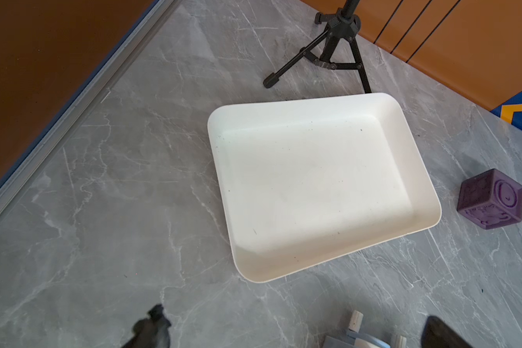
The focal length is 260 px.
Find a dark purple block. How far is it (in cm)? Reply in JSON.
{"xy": [491, 197], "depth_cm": 36.0}
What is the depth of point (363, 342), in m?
0.237
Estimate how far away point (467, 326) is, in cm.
34.5
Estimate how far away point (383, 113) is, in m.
0.402
